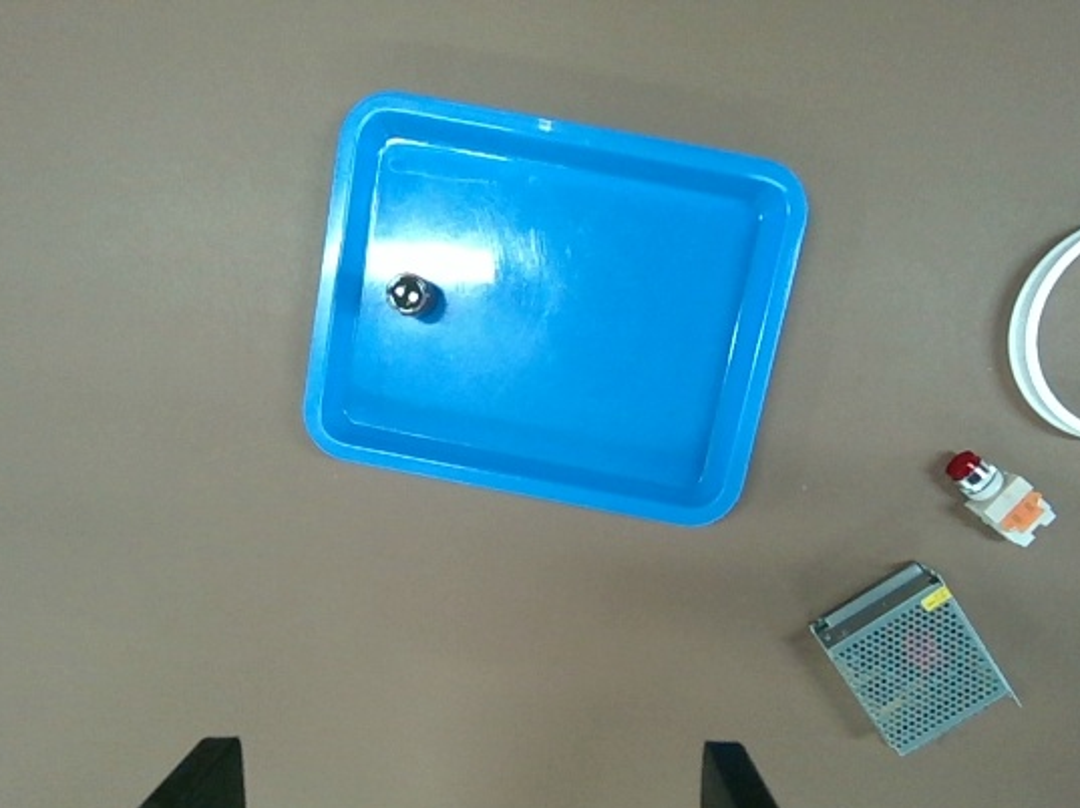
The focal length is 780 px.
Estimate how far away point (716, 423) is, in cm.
59.7
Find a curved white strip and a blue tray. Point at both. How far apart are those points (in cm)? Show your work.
Curved white strip: pixel (1026, 316), depth ≈ 55.9 cm
Blue tray: pixel (588, 360), depth ≈ 59.6 cm
Difference across the image ≈ 31.5 cm
Depth difference = 59.6 - 55.9 = 3.7 cm
Distance = sqrt(difference across the image^2 + depth difference^2) = sqrt(31.5^2 + 3.7^2) = 31.7 cm
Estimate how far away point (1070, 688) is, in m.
0.629
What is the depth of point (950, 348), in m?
0.583
